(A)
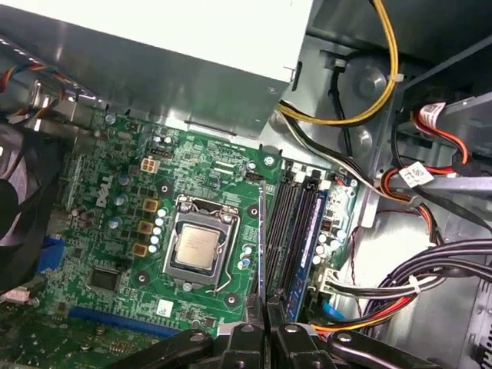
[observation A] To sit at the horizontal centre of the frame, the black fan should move right.
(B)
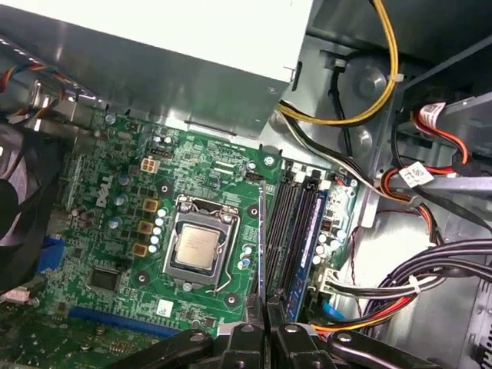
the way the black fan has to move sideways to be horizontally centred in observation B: right.
